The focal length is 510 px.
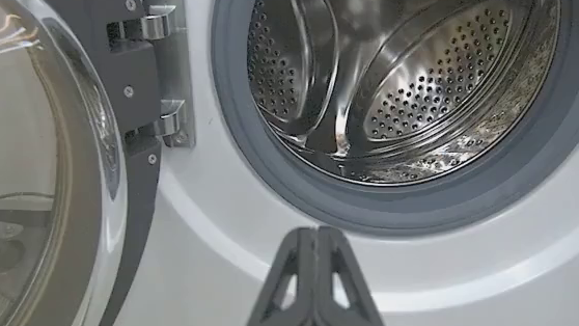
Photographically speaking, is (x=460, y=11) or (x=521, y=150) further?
(x=460, y=11)

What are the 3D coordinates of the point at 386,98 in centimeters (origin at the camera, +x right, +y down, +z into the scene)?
(15.2, -10.1, 80.8)

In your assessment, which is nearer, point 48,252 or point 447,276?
point 48,252

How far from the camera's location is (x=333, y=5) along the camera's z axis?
76.4cm

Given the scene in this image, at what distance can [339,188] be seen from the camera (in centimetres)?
50.0

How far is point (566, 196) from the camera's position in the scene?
46.6 centimetres

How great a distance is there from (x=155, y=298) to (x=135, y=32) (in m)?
0.262

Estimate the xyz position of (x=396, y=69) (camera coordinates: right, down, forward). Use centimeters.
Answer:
(16.4, -14.3, 79.0)

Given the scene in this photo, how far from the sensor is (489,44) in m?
0.747

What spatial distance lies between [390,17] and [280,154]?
408mm

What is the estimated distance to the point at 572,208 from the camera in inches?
18.51

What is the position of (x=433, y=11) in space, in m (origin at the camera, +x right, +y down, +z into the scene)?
(0.213, -0.223, 0.763)

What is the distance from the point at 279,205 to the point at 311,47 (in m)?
0.378

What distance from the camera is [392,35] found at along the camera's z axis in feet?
2.552

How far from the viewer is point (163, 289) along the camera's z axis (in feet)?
1.637

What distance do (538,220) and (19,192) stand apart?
17.24 inches

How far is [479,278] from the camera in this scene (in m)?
0.503

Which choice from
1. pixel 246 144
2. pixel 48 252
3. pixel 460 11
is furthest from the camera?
pixel 460 11

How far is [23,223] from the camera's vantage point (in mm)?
308

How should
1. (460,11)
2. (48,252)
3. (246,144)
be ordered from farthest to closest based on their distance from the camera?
(460,11), (246,144), (48,252)

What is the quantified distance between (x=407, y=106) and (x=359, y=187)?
328mm

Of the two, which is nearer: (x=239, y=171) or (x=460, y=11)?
(x=239, y=171)

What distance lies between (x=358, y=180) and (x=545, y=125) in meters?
0.183
